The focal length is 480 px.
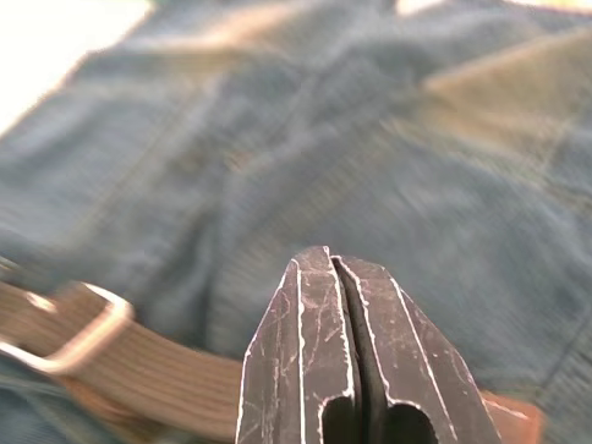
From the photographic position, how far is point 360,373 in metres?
0.066

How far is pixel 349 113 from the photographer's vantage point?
300 millimetres

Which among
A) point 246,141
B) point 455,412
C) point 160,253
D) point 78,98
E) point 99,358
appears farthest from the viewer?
point 78,98

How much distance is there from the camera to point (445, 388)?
0.062 meters

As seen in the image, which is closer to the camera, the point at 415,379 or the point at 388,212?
the point at 415,379

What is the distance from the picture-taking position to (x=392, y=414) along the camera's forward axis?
60 mm

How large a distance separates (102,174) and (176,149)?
0.159 feet

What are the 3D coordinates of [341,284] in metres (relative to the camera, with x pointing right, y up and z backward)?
(0.007, -0.010, -0.079)

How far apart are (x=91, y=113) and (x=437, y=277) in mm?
282

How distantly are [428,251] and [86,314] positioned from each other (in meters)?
0.152

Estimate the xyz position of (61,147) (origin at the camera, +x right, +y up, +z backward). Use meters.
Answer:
(-0.162, 0.052, -0.332)

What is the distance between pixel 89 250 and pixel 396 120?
0.189m

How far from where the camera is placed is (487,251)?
0.702 feet

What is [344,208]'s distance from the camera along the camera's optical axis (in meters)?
0.248

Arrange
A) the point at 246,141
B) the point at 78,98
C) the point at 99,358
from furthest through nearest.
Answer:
the point at 78,98 > the point at 246,141 > the point at 99,358

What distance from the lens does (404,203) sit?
244 mm

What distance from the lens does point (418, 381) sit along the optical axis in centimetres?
6.2

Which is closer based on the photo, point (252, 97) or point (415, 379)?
point (415, 379)

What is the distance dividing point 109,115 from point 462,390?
344 mm

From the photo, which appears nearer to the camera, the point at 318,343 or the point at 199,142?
the point at 318,343

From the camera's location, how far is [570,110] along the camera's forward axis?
27.6 cm

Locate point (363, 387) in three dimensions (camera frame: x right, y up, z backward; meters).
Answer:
(0.009, -0.022, -0.064)

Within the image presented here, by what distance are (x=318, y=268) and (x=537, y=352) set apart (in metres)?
0.134
